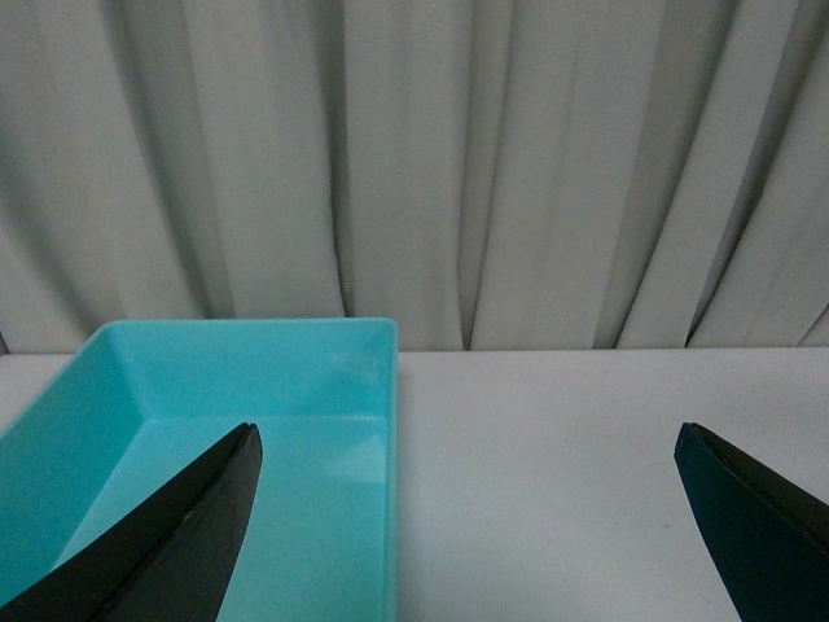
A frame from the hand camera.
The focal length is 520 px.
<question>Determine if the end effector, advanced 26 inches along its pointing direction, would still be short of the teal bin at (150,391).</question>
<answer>no</answer>
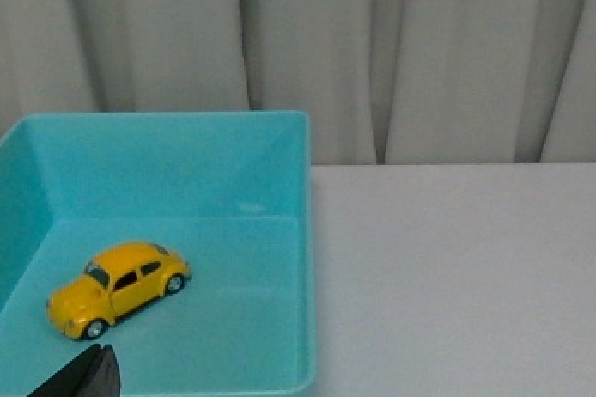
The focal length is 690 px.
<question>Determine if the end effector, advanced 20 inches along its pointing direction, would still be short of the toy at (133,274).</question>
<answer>no</answer>
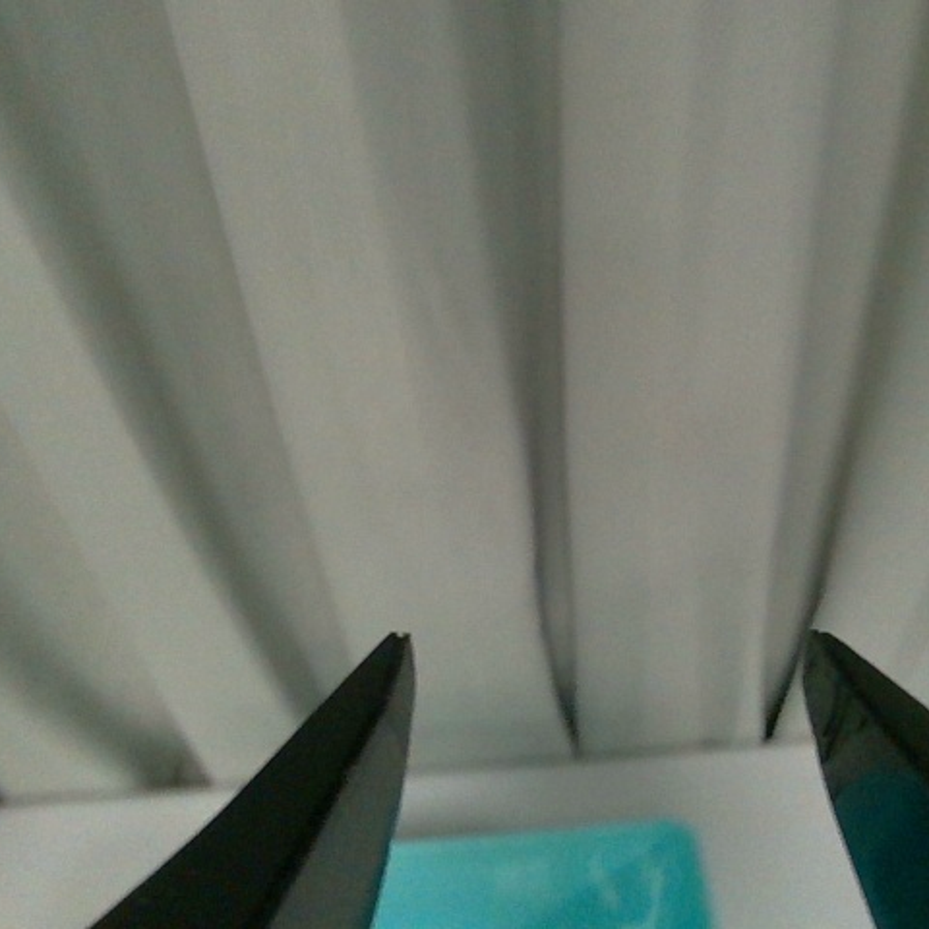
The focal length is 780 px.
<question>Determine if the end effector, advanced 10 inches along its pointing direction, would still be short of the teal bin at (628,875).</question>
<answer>no</answer>
